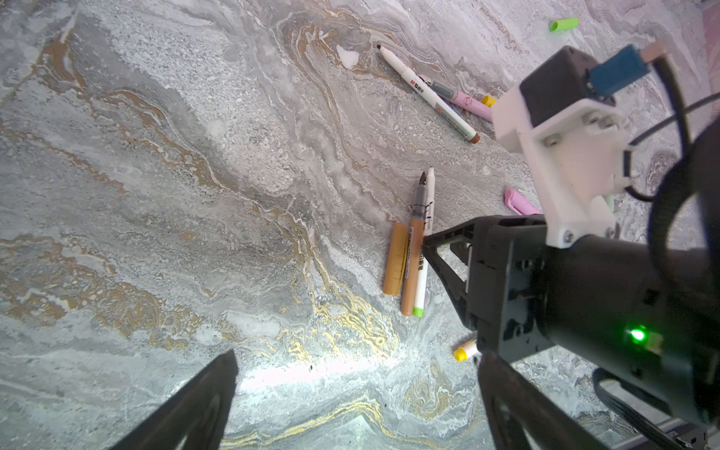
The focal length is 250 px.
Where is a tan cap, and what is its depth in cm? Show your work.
Position in the image: (396, 259)
Edge pixels: (390, 294), (403, 224)
Span in pixels = sqrt((403 - 390)^2 + (294 - 224)^2) = 71 px
Actual span ≈ 5.7 cm
Distance = focal length * actual span / span in pixels = 250 * 5.7 / 71 = 20.1 cm
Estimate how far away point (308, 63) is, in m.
0.213
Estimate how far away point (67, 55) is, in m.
0.158
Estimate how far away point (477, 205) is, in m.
0.267
